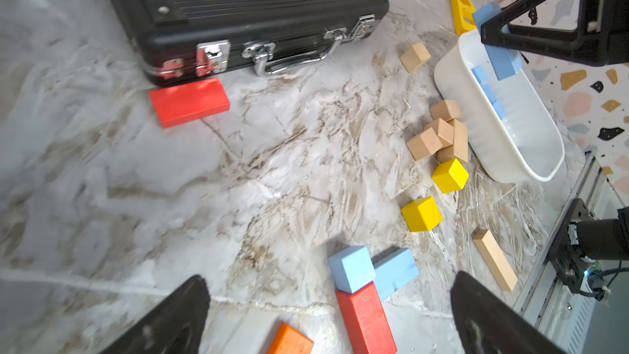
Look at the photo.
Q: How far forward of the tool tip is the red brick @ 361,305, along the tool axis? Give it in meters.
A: approx. 0.07 meters
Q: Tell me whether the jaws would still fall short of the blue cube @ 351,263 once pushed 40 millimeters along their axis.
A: yes
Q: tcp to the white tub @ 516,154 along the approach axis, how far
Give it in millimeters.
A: approx. 241 millimeters
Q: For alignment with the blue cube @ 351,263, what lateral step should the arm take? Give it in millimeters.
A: 20 millimeters right
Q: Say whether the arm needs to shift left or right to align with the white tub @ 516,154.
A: right
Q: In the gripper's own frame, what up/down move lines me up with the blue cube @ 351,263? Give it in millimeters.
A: 104 millimeters down
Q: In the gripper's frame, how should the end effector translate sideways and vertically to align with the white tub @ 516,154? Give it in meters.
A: 0.26 meters right; 0.08 meters down
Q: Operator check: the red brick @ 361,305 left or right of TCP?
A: right
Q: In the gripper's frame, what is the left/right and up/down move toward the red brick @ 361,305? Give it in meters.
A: 0.03 meters right; 0.13 meters down
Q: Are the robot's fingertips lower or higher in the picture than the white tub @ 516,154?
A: lower
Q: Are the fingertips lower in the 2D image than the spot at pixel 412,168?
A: yes
